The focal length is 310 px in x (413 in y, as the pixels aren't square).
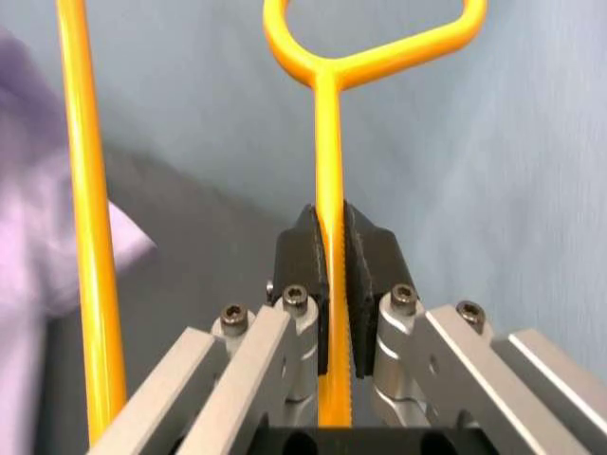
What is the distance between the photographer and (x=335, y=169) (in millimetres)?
134

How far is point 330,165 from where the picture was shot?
0.438 feet
